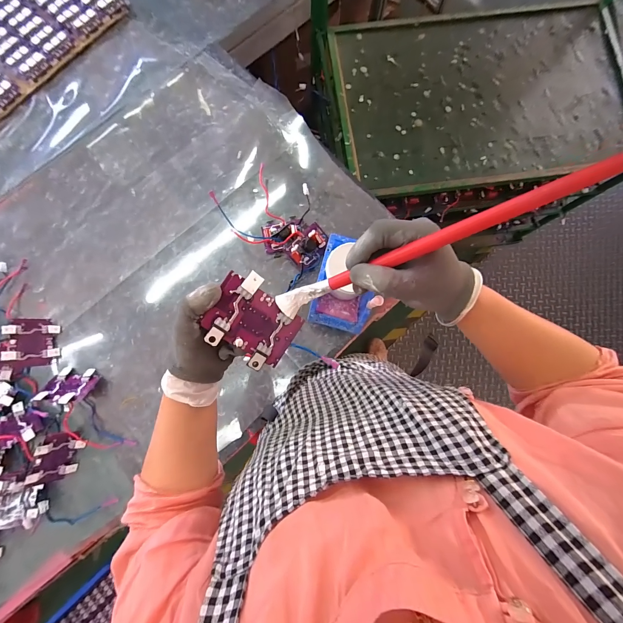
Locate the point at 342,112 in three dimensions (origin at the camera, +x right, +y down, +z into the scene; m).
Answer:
(0.088, -0.560, 0.823)

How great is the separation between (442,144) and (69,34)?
38.96 inches

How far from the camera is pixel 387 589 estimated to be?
14.6cm

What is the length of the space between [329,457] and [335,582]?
3.35 inches

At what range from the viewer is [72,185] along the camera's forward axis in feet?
2.227

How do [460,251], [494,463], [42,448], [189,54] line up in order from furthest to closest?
[460,251] > [189,54] > [42,448] > [494,463]

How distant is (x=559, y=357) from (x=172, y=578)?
1.311 ft

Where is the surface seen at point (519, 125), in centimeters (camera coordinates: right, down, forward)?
(59.9, -53.4, 83.9)

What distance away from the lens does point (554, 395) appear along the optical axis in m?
0.279

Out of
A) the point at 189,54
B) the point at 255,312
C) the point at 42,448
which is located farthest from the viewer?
the point at 189,54

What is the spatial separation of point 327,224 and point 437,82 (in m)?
0.591

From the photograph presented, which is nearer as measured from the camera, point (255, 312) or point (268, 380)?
point (255, 312)

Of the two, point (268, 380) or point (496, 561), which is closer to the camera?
point (496, 561)

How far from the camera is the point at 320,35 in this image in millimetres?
851

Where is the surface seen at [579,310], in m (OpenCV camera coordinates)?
(1.333, -0.003, 1.452)

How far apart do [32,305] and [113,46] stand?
0.680m

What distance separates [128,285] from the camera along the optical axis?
0.648m

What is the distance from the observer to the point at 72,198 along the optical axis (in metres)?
0.677

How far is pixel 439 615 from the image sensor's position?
0.136 metres

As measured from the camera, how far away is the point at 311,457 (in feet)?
0.826

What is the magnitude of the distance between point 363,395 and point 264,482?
13.1cm

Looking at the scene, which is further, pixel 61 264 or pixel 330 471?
pixel 61 264

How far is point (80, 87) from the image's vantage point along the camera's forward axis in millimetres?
725
